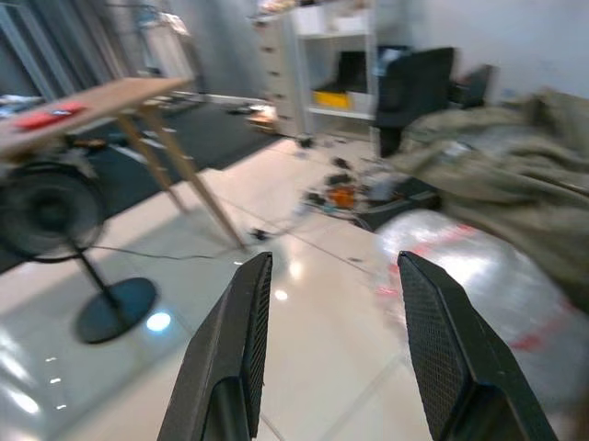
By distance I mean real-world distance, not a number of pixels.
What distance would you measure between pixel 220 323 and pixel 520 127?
1.14 m

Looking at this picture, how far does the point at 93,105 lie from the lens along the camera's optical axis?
3.465 feet

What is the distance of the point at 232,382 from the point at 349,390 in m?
0.95

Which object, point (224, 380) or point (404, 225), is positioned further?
point (404, 225)

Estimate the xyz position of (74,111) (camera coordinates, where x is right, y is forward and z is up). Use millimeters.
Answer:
(-606, 1030, 282)

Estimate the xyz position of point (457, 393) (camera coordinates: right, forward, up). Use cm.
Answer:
(3.0, 7.0, -3.3)

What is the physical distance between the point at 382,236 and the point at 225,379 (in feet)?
3.38

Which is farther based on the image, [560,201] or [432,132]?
[432,132]

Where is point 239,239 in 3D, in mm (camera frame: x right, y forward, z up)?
(-219, 1500, -100)

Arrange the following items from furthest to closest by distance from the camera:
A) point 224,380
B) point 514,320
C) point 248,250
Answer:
point 248,250, point 514,320, point 224,380

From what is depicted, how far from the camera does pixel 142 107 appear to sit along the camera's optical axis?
3.692 ft

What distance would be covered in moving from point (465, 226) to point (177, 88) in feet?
2.94

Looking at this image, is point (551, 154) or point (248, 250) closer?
point (551, 154)

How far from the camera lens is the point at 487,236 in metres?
0.87

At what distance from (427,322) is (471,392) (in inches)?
0.79

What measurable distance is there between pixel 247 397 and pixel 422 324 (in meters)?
0.04

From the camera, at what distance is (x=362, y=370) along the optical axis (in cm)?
95.0

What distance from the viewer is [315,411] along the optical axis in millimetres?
891

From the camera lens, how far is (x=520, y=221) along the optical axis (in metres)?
0.84

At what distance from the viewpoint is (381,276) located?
1.06m

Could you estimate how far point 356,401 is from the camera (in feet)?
2.92

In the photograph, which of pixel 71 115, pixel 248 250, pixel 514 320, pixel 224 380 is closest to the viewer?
pixel 224 380

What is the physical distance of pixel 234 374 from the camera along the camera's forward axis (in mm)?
67
